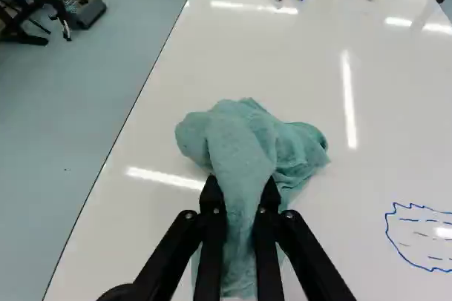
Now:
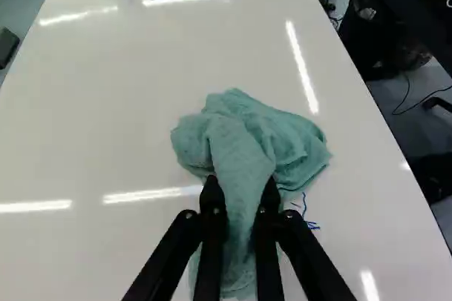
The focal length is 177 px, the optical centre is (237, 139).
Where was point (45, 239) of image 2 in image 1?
hidden
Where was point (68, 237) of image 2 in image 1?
hidden
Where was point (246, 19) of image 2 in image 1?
[402, 50]
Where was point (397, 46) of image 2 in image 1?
out of view
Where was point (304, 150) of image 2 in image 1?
moved
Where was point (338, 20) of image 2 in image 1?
hidden
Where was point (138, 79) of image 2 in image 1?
[301, 81]
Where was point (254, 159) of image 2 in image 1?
moved
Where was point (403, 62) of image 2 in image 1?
out of view
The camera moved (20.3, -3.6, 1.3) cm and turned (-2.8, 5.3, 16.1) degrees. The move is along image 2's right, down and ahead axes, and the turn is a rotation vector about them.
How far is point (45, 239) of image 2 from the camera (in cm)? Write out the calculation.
Match in image 1: hidden, so can't triangulate
Depth ≈ 19.0 cm
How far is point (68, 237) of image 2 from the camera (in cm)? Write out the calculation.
Match in image 1: hidden, so can't triangulate
Depth ≈ 19.1 cm
